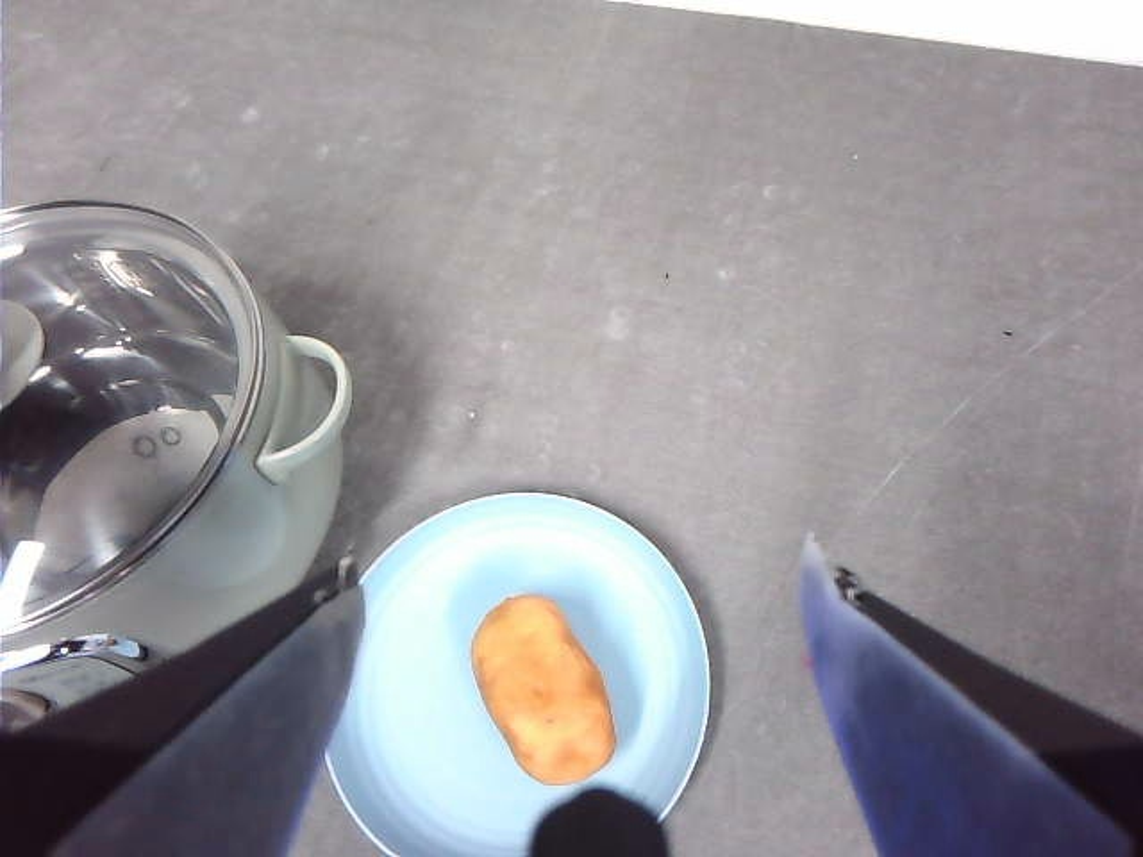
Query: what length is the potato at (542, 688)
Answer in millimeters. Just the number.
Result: 91
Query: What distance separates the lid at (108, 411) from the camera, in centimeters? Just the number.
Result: 48.8
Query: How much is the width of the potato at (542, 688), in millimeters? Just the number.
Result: 54
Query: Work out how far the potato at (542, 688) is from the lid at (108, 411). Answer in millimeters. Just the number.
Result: 317
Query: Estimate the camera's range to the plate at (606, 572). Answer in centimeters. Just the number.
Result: 45.7
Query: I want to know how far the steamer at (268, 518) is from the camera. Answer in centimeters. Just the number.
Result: 38.2
